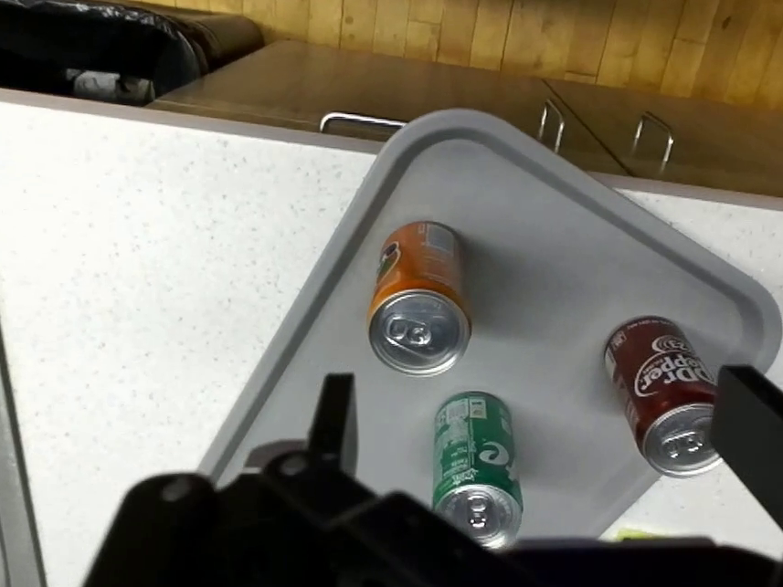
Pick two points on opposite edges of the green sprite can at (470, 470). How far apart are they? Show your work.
Real size ≈ 5.3 cm
Edges: (434, 470), (516, 470)
Apparent size = 516 − 434 = 82 px
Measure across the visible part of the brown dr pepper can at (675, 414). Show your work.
Real size ≈ 10.9 cm
Edges: (637, 318), (699, 473)
Apparent size = √((699 − 637)² + (473 − 318)²) = 167 px
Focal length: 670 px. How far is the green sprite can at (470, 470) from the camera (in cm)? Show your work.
Depth = focal length × real size ÷ apparent size = 670 × 5.3 ÷ 82 = 43.3 cm
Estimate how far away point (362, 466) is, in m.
0.534
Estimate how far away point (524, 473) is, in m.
0.532
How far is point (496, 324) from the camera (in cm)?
47.0
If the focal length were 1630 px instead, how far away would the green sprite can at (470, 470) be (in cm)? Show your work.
Depth = focal length × real size ÷ apparent size = 1630 × 5.3 ÷ 82 = 105.4 cm
